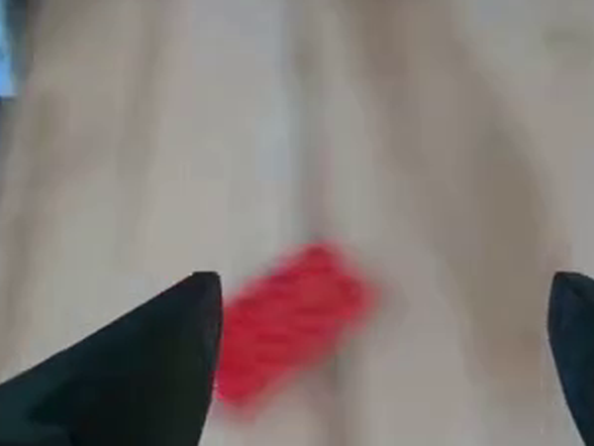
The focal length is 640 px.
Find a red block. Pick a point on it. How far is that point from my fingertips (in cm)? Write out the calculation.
Where the fingertips would meet: pixel (389, 300), depth ≈ 10.9 cm
Red block: pixel (299, 306), depth ≈ 22.3 cm
Forward = object depth - fingertip depth = 22.3 - 10.9 = 11.4 cm
Right of the fingertips ≈ -2.0 cm
Down from the fingertips ≈ 2.2 cm
Distance = √(forward² + right² + down²) = √(11.4² + (-2.0)² + 2.2²) = 11.8 cm
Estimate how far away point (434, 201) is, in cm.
25.1
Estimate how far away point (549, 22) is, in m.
0.304
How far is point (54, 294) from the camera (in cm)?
22.8
